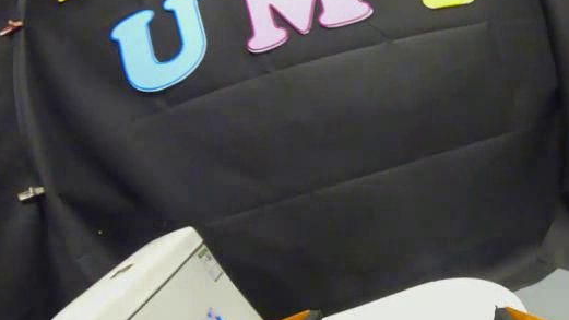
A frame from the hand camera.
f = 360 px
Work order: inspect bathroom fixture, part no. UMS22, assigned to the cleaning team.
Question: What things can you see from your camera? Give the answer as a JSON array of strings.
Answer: ["black cloth backdrop", "blue letter U", "pink letter M", "partly visible yellow shapes", "metal clip", "white toilet tank", "white rounded lid", "orange and black gripper tips"]

Question: Has the spot at pixel [354, 144] got more than 1500 mm of space between it and the camera?
Answer: no

Question: Range to the white rectangular ceramic tank near [152, 306]?
Answer: 417 mm

Question: Between the spot at pixel [176, 264] and the spot at pixel [505, 16], which is further from where the shot was taken?
Answer: the spot at pixel [505, 16]

Question: What's the distance from my viewpoint to the spot at pixel [351, 296]?
Answer: 1008 mm

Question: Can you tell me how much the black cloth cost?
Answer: I can't tell its price from here.

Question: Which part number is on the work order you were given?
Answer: UMS22

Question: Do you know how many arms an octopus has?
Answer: An octopus has eight arms.

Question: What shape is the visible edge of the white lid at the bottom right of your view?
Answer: It is a smooth, rounded curve, like part of an oval.

